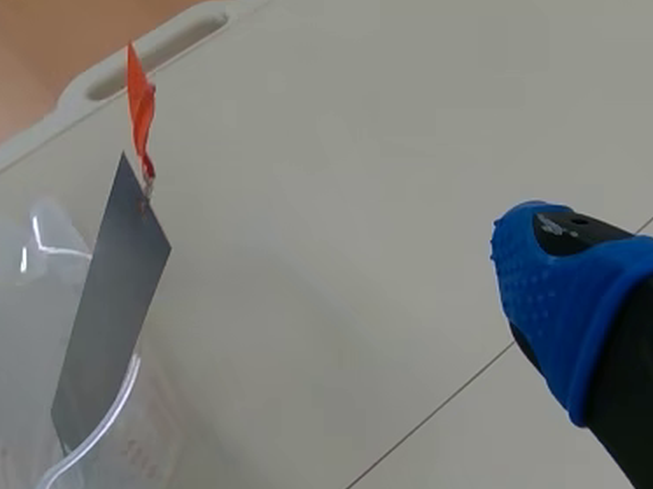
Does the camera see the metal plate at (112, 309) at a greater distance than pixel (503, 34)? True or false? false
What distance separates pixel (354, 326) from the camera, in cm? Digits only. 31.8
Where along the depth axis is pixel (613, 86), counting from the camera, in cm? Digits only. 37.5
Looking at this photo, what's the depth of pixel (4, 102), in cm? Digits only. 69.7
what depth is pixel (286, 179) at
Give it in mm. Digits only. 360
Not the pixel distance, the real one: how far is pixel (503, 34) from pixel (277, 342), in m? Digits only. 0.224
